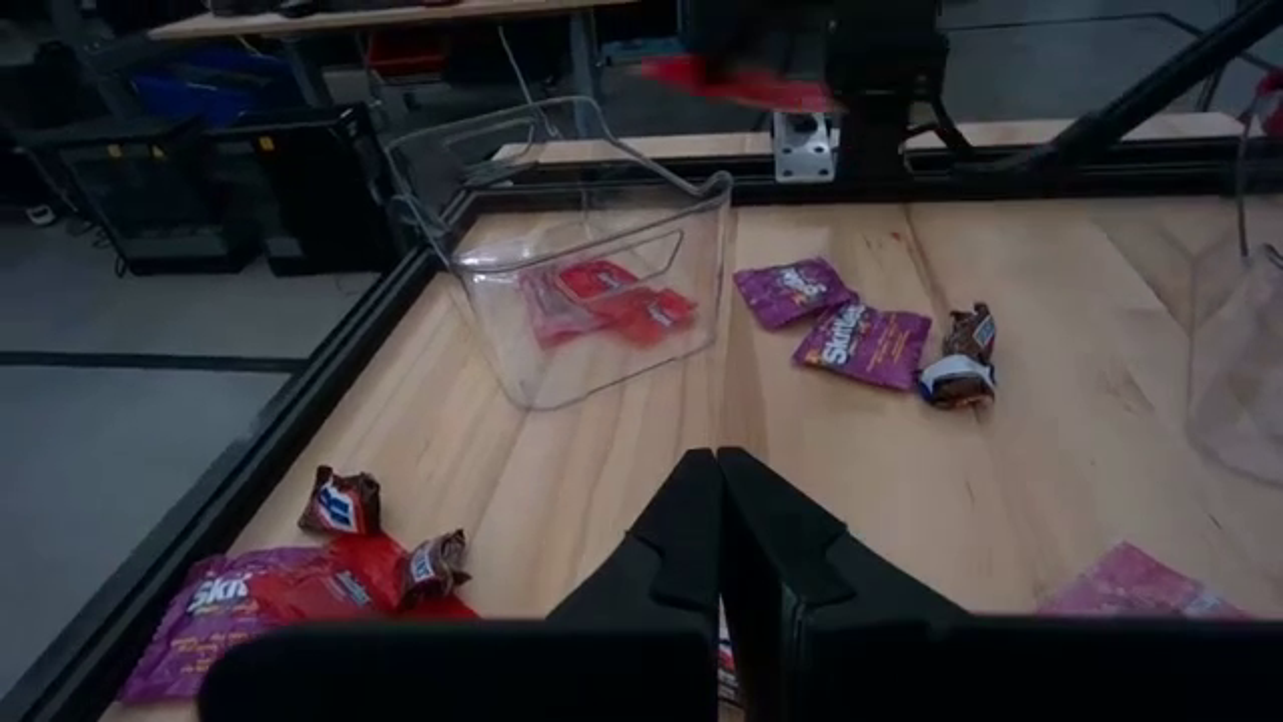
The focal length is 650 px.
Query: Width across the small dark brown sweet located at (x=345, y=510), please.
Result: Approx. 1.5 inches
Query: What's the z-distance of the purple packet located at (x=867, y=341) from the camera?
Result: Approx. 15.8 inches
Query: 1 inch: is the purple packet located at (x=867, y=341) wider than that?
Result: Yes
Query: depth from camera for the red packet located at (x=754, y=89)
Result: Approx. 13.3 inches
